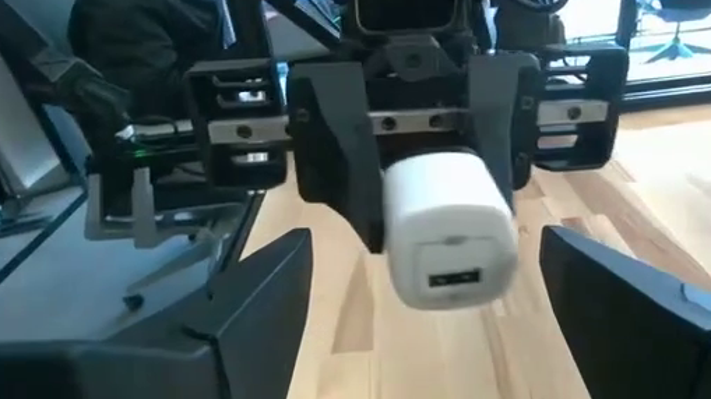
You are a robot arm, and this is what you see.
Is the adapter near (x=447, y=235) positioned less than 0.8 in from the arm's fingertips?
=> yes
